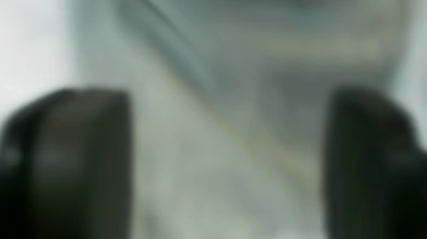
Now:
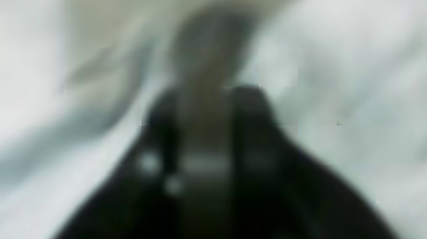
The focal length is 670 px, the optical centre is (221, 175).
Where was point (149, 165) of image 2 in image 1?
on the gripper
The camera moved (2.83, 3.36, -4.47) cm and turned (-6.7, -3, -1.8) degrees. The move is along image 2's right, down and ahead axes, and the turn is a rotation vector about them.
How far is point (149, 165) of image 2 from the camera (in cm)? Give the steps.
Same point in image 1: it moves with the camera, so can't triangulate
Depth by eye ≈ 9.9 cm
